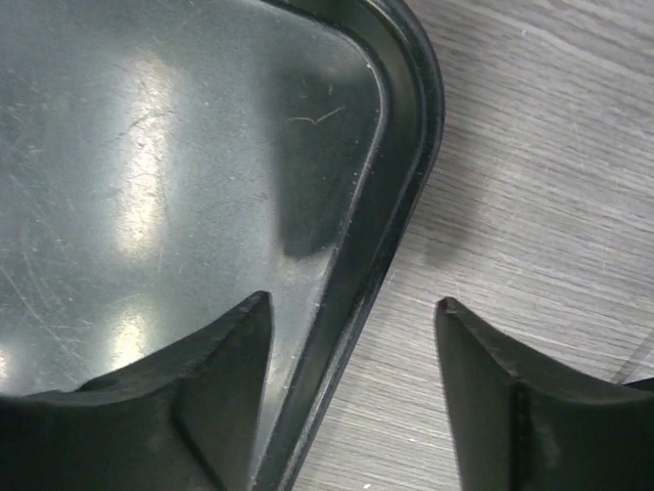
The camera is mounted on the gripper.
Would you say point 260,92 sits under 5.8 cm away from the camera? Write 1 for yes and 0 for no. Answer: 0
In terms of distance to the camera, which is greater: point 551,278 or point 508,95? Answer: point 551,278
does point 517,432 exceed 17 cm in distance from the camera
Write 1 for yes and 0 for no. Answer: 0
